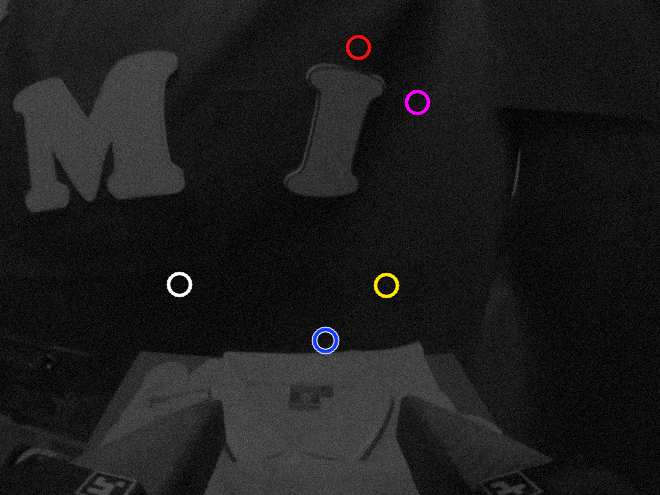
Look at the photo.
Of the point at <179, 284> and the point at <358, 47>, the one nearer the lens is the point at <358, 47>.
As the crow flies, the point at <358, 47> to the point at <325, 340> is 71.0 centimeters.
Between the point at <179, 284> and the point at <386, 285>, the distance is 42.8 centimeters.
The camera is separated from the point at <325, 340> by 75.7 centimeters.
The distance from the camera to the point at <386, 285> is 70.2 centimeters.
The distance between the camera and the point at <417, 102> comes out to 56.2 centimeters.
